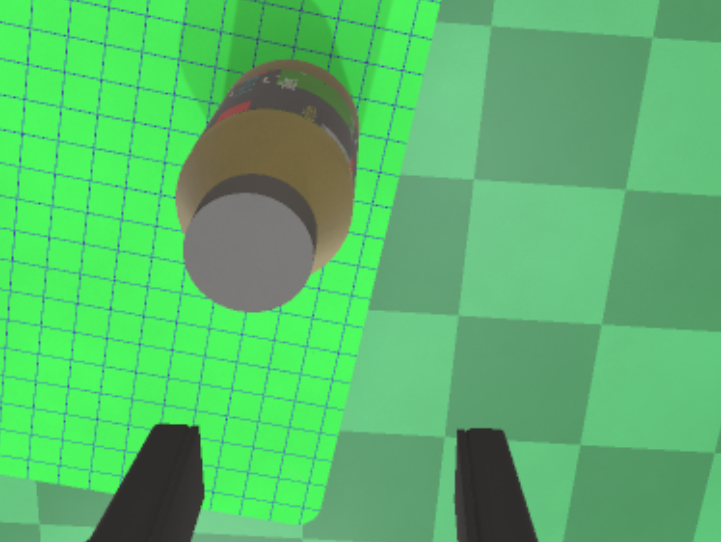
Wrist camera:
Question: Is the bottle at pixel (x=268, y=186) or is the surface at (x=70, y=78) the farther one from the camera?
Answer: the surface at (x=70, y=78)

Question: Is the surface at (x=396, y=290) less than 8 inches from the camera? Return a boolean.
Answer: false

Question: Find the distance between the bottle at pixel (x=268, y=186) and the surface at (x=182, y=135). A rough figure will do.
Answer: approx. 4 inches

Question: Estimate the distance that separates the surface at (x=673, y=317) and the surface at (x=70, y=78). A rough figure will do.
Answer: approx. 9 inches

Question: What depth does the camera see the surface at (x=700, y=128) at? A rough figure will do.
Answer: approx. 12 inches

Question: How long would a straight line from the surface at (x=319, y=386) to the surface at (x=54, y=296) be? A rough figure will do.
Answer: approx. 4 inches

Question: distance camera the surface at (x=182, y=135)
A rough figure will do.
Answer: approx. 12 inches

